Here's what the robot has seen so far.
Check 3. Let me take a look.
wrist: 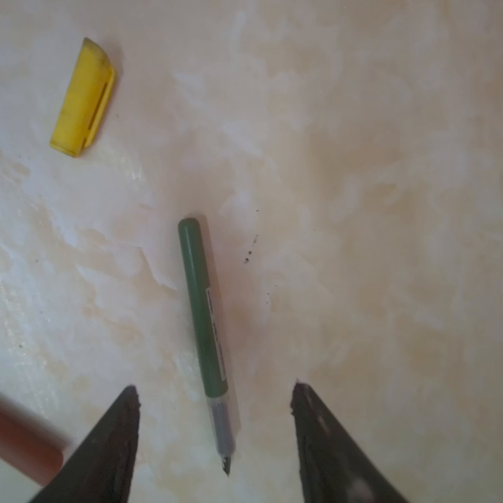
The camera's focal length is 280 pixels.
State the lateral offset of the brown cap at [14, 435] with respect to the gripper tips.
0.09m left
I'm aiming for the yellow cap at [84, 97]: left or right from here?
left
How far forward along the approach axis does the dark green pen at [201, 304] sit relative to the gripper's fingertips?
~0.04m
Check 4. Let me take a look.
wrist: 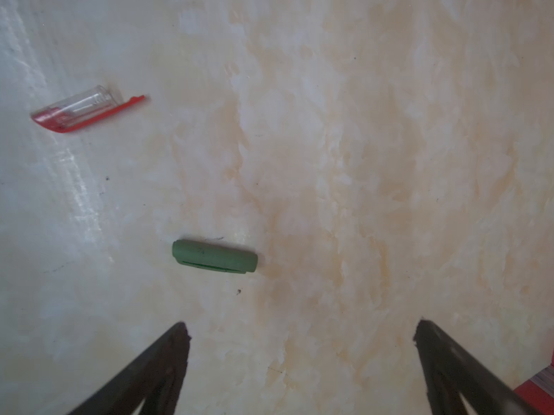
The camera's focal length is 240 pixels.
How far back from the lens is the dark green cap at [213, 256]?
~0.16m
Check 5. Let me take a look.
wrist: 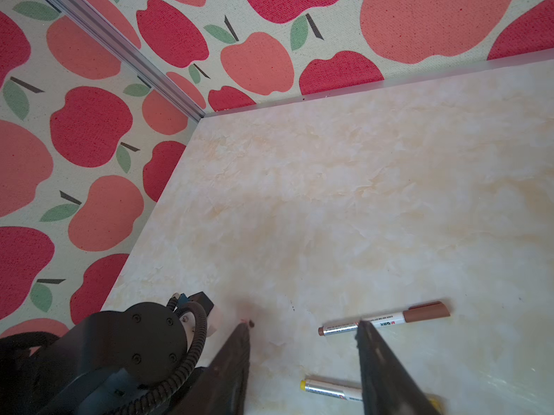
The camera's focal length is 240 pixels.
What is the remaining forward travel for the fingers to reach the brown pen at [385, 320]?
~0.11m
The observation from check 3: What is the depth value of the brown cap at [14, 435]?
~0.12m
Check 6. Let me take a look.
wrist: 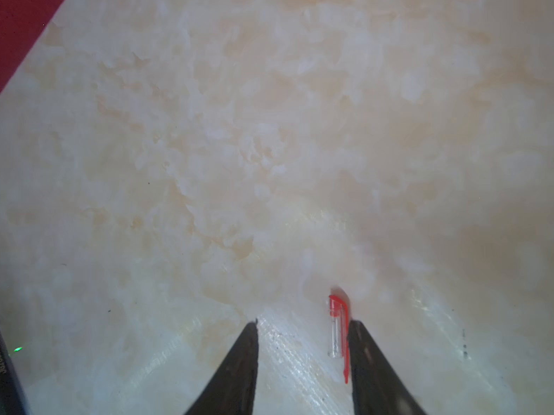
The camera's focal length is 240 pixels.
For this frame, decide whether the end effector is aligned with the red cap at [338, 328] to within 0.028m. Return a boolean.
false
